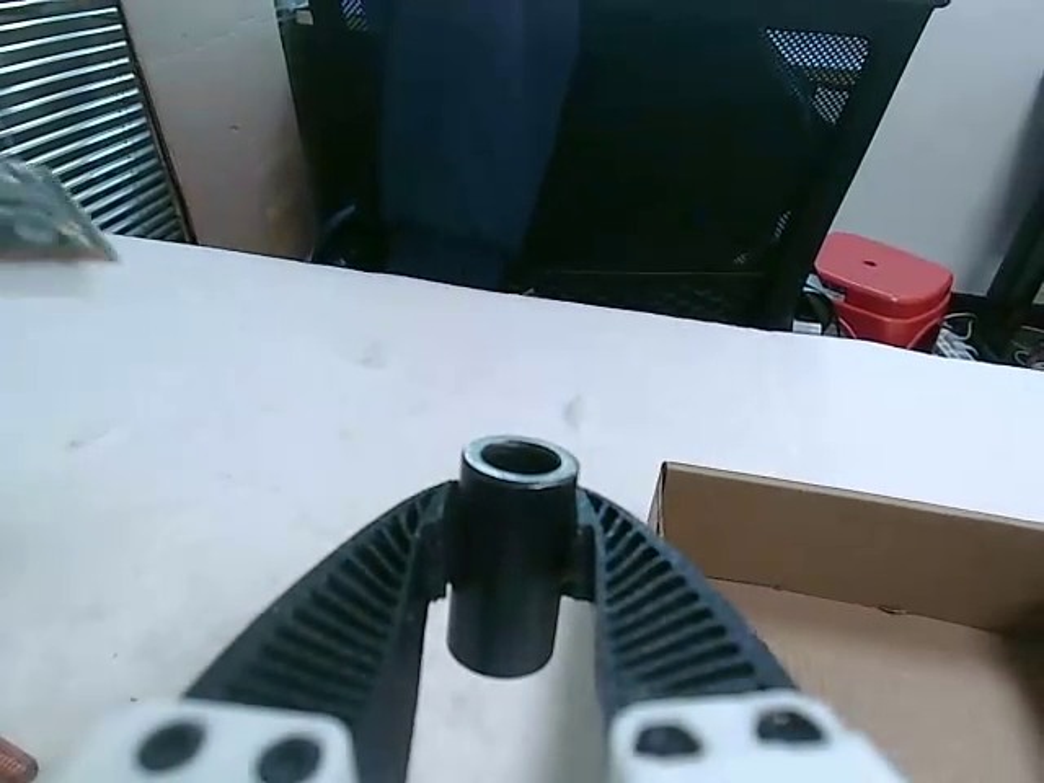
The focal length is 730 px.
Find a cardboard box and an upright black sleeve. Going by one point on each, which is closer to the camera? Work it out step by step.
Cardboard box: pixel (849, 540), depth ≈ 27.0 cm
Upright black sleeve: pixel (513, 563), depth ≈ 11.9 cm
Depths: 11.9 < 27.0
Answer: upright black sleeve
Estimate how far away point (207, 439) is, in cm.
33.6
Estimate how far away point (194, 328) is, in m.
0.418
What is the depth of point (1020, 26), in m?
1.897
